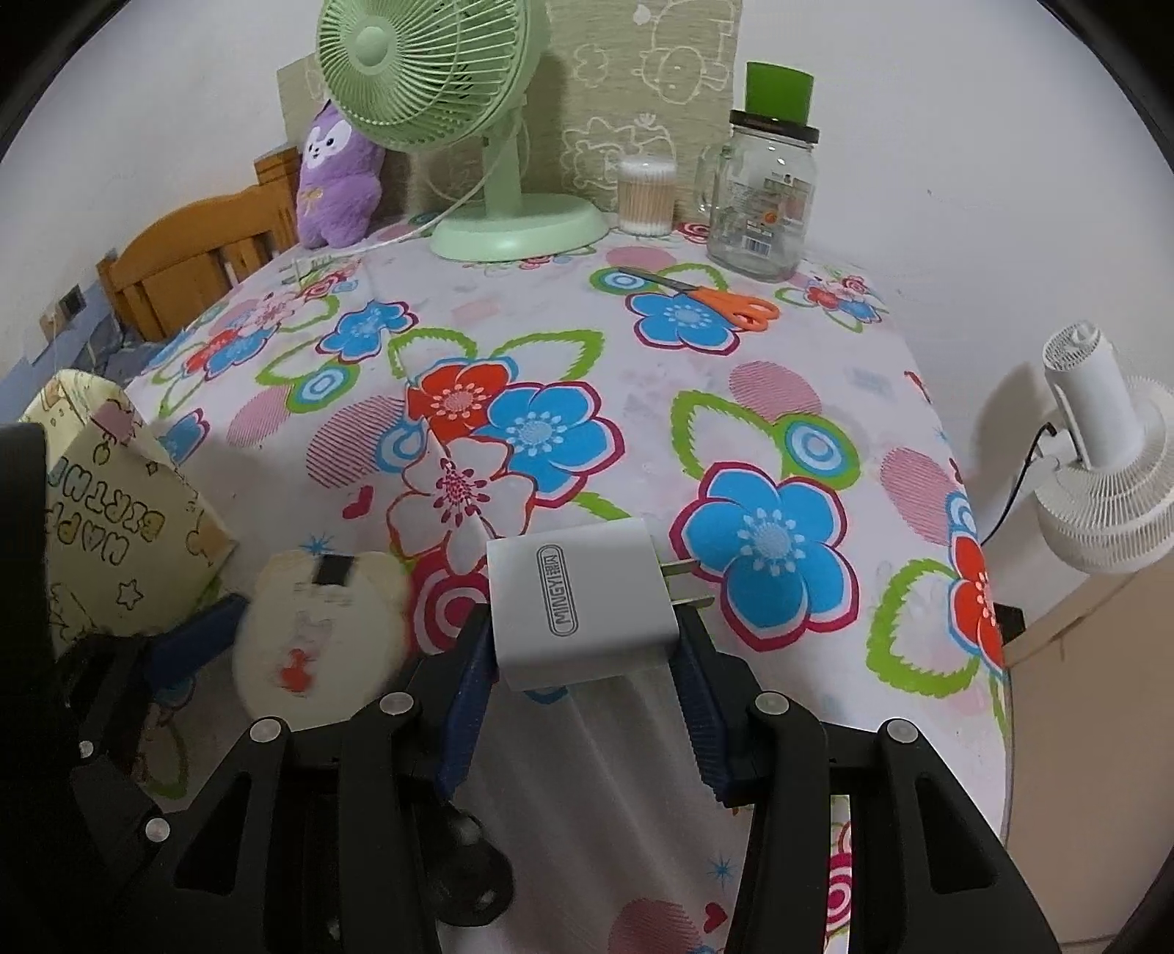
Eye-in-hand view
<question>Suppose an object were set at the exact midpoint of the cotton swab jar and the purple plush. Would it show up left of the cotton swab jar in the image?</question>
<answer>yes</answer>
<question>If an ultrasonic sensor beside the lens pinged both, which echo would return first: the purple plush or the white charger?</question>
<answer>the white charger</answer>
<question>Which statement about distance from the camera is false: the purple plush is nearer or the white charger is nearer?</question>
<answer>the purple plush is nearer</answer>
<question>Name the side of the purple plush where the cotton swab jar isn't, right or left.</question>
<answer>left</answer>
